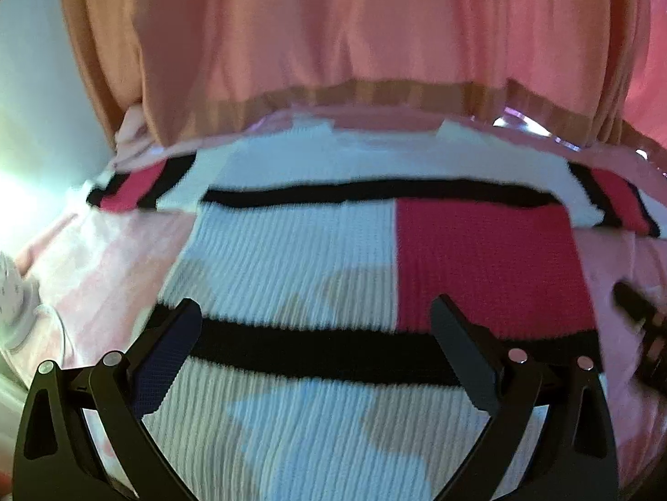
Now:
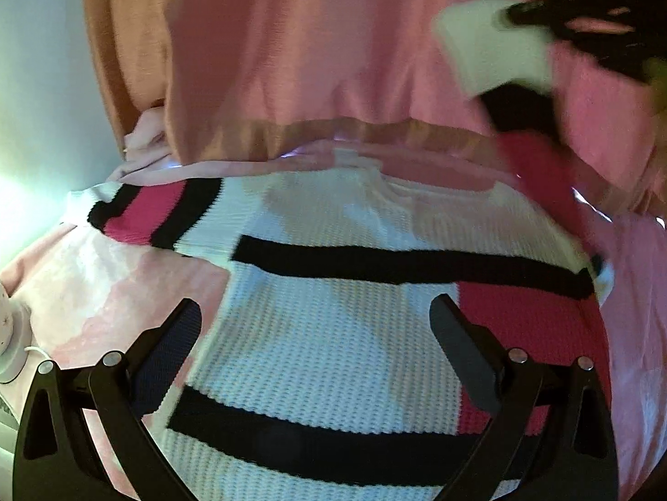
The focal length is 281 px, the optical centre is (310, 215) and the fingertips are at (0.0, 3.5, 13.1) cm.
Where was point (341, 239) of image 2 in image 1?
[290, 181]
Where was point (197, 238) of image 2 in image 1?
[174, 197]
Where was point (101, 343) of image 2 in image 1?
[96, 288]
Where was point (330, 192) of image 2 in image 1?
[284, 147]
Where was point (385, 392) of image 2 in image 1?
[319, 293]
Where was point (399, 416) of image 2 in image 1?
[333, 314]
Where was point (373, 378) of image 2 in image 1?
[310, 282]
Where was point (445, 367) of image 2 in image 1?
[382, 269]
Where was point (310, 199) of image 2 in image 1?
[267, 155]
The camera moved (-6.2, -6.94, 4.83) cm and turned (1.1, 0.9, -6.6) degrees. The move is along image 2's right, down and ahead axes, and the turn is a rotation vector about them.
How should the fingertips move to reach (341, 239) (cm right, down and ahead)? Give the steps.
Match in image 1: (290, 181)
Lens distortion: small
Corrected for the turn = (290, 181) rotated by (-1.1, -0.9, 6.6) degrees = (289, 184)
Parallax in y = 184 - 239 = -55 px
Pixels from centre = 184 - 215 = -31 px
Depth = (focal length · move down - pixels from centre · move ahead) / parallax = (281 · (-6.94) - (-31) · 4.83) / (-55) = (-1950.14 - (-149.73)) / (-55) = -1800.41 / (-55) = 32.7 cm
Right of the camera = (x - centre x) · depth / focal length = (341 - 310) · 32.7 / 281 = 3.6 cm
Down from the camera = (y - centre y) · depth / focal length = (239 - 215) · 32.7 / 281 = 2.8 cm
Offset = (right, down, depth) - fingertips = (3.6, 2.8, 32.7) - (0.0, 3.5, 13.1) = (3.6, -0.7, 19.6) cm
If I closed now, would that point be between the fingertips? no
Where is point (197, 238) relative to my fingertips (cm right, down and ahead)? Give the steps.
Match in image 1: (174, 197)
Lens distortion: too large to triangulate
Estimated depth ≈ 32.2 cm
Right of the camera ≈ -13.8 cm
Down from the camera ≈ 2.8 cm
Offset = (right, down, depth) - fingertips = (-13.8, 2.8, 32.2) - (0.0, 3.5, 13.1) = (-13.8, -0.7, 19.1) cm
If I closed now, would that point be between the fingertips? no
